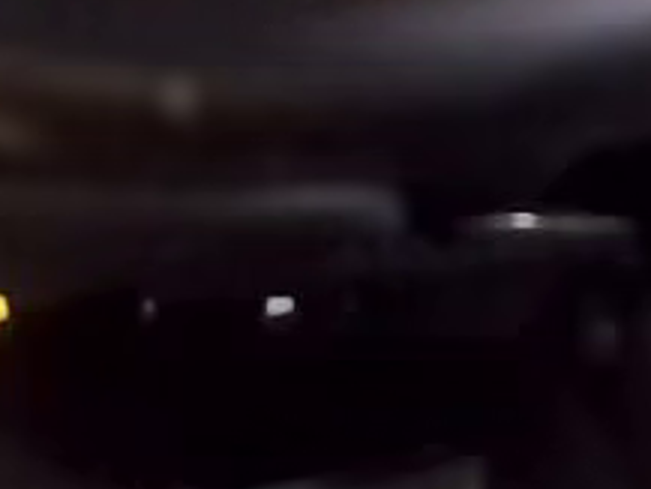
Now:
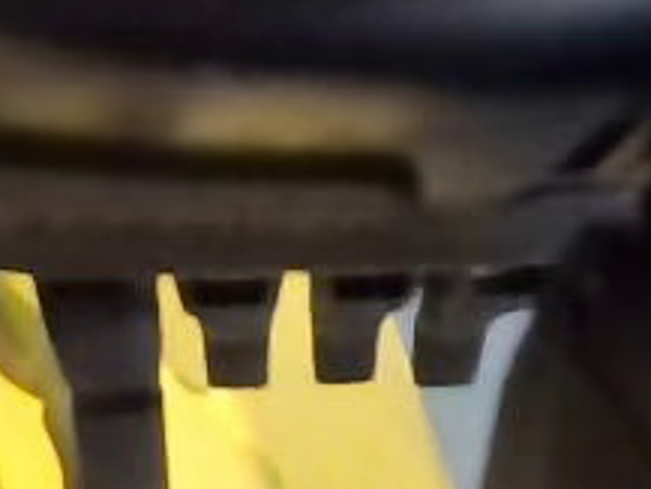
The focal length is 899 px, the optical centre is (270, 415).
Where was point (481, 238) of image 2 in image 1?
on the gripper
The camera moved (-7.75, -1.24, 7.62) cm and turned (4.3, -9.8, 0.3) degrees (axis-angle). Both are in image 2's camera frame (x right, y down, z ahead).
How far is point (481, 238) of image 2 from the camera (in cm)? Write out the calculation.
Same point in image 1: it moves with the camera, so can't triangulate
Depth ≈ 6.9 cm
